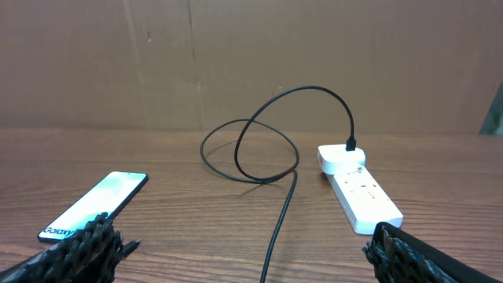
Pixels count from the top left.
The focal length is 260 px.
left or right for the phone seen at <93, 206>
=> left
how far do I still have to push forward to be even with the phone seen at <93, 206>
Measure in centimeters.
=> 22.9
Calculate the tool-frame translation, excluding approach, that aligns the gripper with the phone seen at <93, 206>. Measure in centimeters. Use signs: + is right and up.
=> [-23.4, -17.5]
